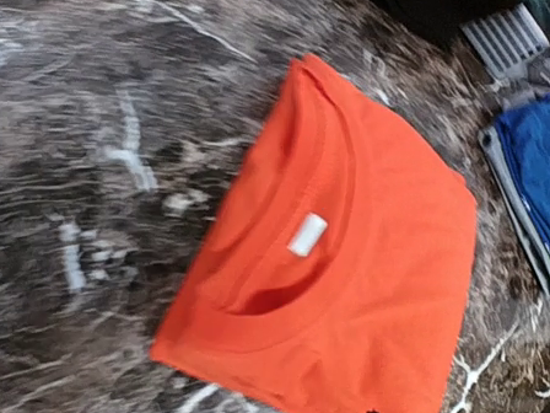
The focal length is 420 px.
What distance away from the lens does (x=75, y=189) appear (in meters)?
0.220

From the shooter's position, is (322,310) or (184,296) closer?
(184,296)

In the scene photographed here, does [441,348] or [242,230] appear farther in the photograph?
[441,348]

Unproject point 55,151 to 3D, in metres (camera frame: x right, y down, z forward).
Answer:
(-0.126, -0.032, 0.220)

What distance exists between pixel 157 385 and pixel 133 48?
0.215 metres

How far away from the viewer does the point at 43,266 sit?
0.199 metres

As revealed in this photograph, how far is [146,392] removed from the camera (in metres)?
0.206

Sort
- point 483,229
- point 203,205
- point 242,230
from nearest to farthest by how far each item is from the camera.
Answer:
point 242,230
point 203,205
point 483,229

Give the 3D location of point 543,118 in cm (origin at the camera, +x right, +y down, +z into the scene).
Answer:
(32.2, -10.5, 42.8)

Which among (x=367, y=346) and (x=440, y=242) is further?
(x=440, y=242)

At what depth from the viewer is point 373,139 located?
0.289 meters

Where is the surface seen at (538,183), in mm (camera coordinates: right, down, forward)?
(306, -27, 424)

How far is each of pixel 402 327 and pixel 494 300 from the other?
17.2 cm

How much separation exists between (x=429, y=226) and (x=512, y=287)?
0.611 ft

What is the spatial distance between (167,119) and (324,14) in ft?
0.670

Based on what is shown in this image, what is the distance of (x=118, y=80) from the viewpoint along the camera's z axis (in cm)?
25.1

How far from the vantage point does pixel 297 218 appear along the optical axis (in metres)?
0.247

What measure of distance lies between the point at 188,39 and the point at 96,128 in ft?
0.332

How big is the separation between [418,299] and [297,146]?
0.427ft

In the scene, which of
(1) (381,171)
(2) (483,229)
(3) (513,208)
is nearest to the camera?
(1) (381,171)

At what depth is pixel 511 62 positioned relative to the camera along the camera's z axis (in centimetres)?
46.2

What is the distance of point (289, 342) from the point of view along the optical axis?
0.224 meters

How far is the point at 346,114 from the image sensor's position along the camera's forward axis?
281 millimetres
